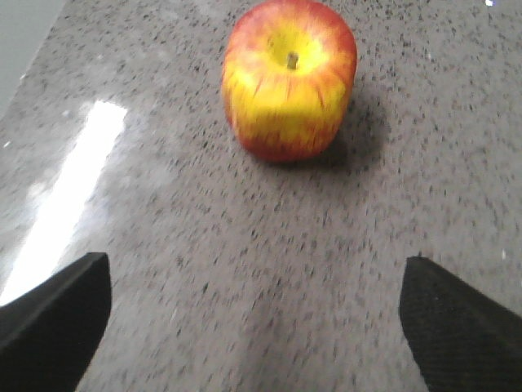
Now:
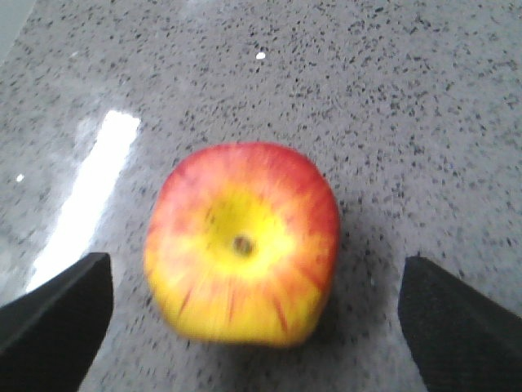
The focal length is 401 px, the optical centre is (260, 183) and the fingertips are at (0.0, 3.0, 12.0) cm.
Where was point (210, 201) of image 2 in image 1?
[270, 30]
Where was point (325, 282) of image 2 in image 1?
[348, 81]
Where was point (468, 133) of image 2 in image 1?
[443, 33]
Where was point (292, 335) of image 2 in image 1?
[326, 113]
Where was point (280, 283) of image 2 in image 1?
[319, 77]
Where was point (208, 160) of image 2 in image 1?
[268, 6]
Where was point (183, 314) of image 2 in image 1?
[256, 95]
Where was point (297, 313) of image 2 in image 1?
[330, 97]
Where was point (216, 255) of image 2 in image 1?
[275, 64]
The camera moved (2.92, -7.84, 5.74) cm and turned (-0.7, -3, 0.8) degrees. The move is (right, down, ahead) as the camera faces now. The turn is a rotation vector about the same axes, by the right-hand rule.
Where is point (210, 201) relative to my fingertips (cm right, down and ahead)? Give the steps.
In image 1: (270, 30)
Lens distortion: small
Without the rotation = (270, 30) rotated by (0.7, 3, -0.8) degrees = (289, 24)
Parallax in y = 24 - 201 = -177 px
Pixels from centre = 24 - 183 = -159 px
Depth = (focal length * move down - pixels from centre * move ahead) / parallax = (401 * (-7.84) - (-159) * 5.74) / (-177) = (-3143.84 - (-912.66)) / (-177) = -2231.18 / (-177) = 12.6 cm
Right of the camera = (x - centre x) * depth / focal length = (210 - 260) * 12.6 / 401 = -1.6 cm
Down from the camera = (y - centre y) * depth / focal length = (201 - 183) * 12.6 / 401 = 0.6 cm
From the fingertips = (right, down, depth) - fingertips = (-1.6, 0.6, 12.6) - (0.0, 3.0, 12.0) = (-1.6, -2.4, 0.6) cm
Between the fingers? no
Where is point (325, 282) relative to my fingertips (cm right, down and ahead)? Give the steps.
In image 1: (348, 81)
Lens distortion: small
Without the rotation = (348, 81) rotated by (0.7, 3, -0.8) degrees = (369, 73)
Parallax in y = 73 - 282 = -209 px
Pixels from centre = 73 - 183 = -110 px
Depth = (focal length * move down - pixels from centre * move ahead) / parallax = (401 * (-7.84) - (-110) * 5.74) / (-209) = (-3143.84 - (-631.4)) / (-209) = -2512.44 / (-209) = 12.0 cm
Right of the camera = (x - centre x) * depth / focal length = (325 - 260) * 12.0 / 401 = 1.9 cm
Down from the camera = (y - centre y) * depth / focal length = (282 - 183) * 12.0 / 401 = 3.0 cm
From the fingertips = (right, down, depth) - fingertips = (1.9, 3.0, 12.0) - (0.0, 3.0, 12.0) = (1.9, 0.0, 0.0) cm
Between the fingers? yes
